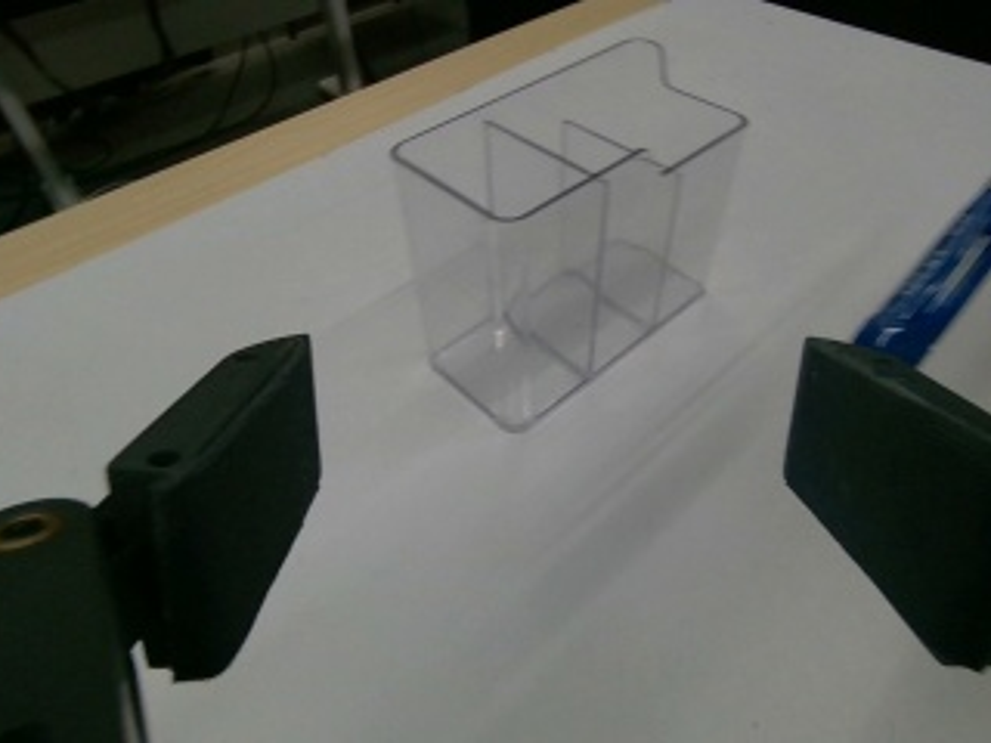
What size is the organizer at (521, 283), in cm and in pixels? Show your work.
Real size ≈ 13.3 cm
Edges: (421, 304), (732, 163)
Size in the image = √((732 − 421)² + (304 − 163)²) = 341 px
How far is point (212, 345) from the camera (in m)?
0.307
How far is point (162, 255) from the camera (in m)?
0.353
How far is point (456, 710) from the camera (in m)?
0.200
